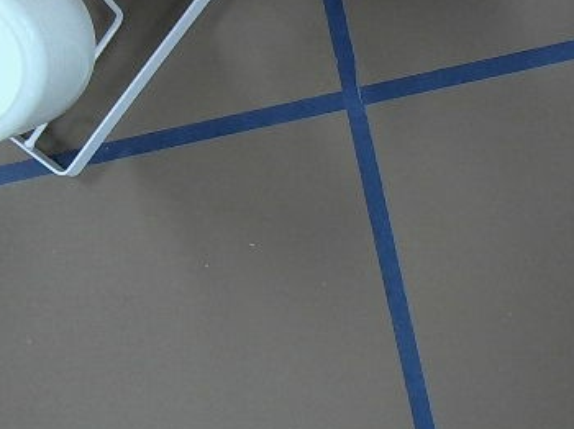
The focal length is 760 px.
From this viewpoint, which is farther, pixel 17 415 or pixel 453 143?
pixel 17 415

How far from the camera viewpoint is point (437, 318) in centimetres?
38.5

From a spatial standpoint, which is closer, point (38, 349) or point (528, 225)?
point (528, 225)

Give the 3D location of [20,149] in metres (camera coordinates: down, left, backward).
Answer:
(-0.034, 0.139, -0.409)

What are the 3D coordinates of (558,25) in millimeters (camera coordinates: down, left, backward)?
(-97, -138, -377)

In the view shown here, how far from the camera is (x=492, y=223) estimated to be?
382mm

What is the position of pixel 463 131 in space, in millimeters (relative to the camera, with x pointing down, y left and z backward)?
(-42, -90, -383)

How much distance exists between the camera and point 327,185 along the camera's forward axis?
1.282ft

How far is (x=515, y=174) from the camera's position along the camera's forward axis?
0.380m

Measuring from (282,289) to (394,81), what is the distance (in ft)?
0.398

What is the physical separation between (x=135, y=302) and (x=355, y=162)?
13.4 cm

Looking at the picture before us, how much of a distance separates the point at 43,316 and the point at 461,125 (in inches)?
9.34

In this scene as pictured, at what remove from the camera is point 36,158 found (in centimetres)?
40.5

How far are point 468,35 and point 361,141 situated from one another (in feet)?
0.254

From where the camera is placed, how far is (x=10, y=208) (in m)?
0.409

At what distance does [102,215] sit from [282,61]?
0.123 metres

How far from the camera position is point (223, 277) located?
0.397m

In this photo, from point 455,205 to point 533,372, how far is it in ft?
0.304

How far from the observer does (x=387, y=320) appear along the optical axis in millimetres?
388

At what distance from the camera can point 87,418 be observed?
405 millimetres
